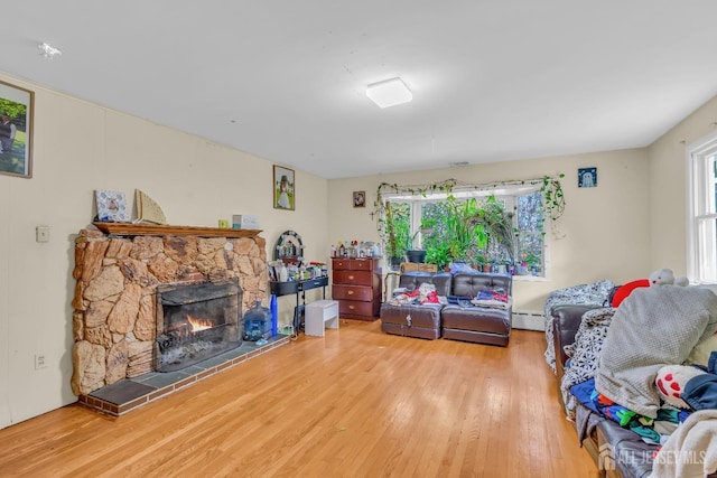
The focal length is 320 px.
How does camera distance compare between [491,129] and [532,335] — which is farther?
[532,335]

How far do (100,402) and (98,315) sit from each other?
66 cm

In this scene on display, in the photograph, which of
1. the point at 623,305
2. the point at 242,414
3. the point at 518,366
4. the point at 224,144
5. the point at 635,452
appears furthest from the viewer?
the point at 224,144

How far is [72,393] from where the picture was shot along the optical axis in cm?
252

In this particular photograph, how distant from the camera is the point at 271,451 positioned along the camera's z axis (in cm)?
196

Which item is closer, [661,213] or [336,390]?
[336,390]

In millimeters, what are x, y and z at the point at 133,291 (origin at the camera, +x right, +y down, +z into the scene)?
(-2004, 470, 2828)

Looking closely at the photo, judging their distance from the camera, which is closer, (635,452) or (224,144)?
(635,452)

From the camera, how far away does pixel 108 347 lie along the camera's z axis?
2635mm

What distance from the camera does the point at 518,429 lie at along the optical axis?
7.09 feet

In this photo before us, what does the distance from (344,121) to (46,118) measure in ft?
7.81

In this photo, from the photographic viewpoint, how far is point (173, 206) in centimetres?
332

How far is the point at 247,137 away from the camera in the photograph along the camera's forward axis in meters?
3.63

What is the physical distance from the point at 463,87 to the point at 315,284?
332cm

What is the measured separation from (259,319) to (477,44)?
3607 mm

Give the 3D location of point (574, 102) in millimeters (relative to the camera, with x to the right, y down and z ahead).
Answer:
(1859, -1178, 2732)

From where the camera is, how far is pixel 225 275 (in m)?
3.68

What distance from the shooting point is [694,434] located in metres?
1.07

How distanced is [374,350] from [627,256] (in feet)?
11.5

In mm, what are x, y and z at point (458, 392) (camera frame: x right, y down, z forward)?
(856, 1310, 2707)

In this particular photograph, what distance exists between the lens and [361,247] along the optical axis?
538 centimetres

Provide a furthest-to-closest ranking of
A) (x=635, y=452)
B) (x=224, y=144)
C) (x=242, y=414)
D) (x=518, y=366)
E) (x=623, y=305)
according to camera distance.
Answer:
(x=224, y=144), (x=518, y=366), (x=242, y=414), (x=623, y=305), (x=635, y=452)

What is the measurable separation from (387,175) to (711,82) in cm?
383
